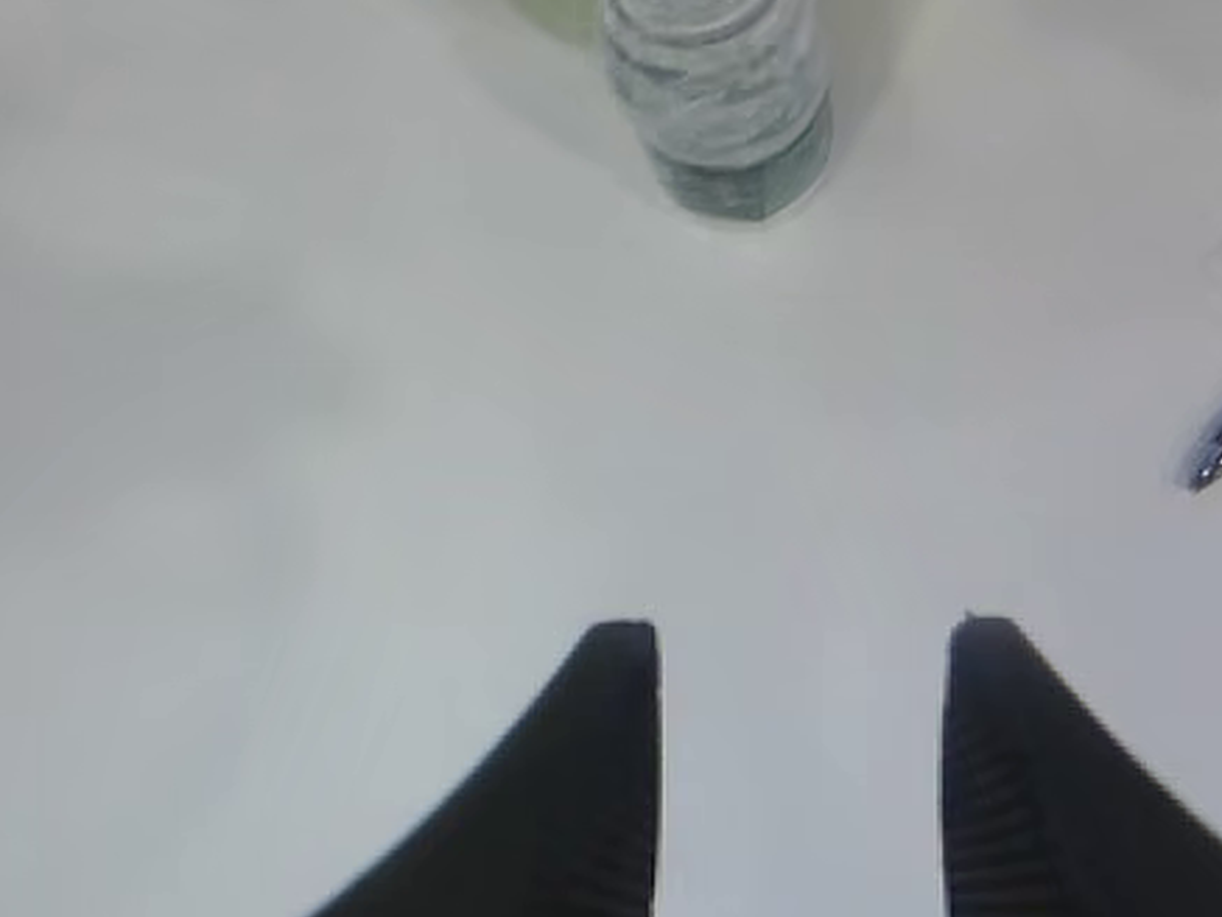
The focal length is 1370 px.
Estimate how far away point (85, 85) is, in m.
0.472
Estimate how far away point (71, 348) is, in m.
0.457
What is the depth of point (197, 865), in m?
0.428
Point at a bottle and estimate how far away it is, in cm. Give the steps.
Position in the image: (711, 46)
Edge pixels: (605, 32), (816, 4)
Size in the image = sqrt((816 - 605)^2 + (32 - 4)^2) = 213 px
Actual size ≈ 5.2 cm
Distance = focal length * actual size / size in the image = 1370 * 5.2 / 213 = 33.4 cm
